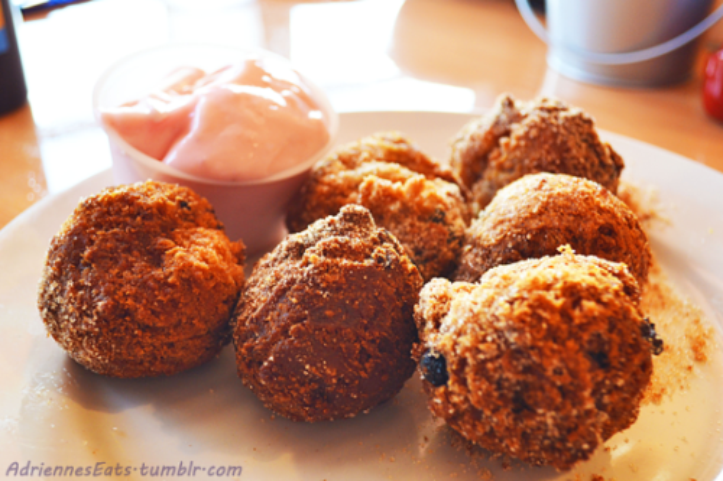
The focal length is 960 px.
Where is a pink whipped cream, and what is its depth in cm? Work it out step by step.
Position in the image: (226, 120)
Edges: (107, 123), (324, 120)
Span in pixels = √((324 - 107)² + (123 - 120)²) = 217 px
Real span ≈ 5.6 cm
Depth = focal length · real span / span in pixels = 960 · 5.6 / 217 = 24.8 cm
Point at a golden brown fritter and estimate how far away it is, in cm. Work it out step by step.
Position in the image: (537, 356)
Edges: (418, 358), (649, 353)
Span in pixels = √((649 - 418)² + (358 - 353)²) = 231 px
Real span ≈ 4.5 cm
Depth = focal length · real span / span in pixels = 960 · 4.5 / 231 = 18.7 cm
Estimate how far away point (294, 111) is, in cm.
25.6
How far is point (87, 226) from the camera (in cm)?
21.4
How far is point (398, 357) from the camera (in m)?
0.21
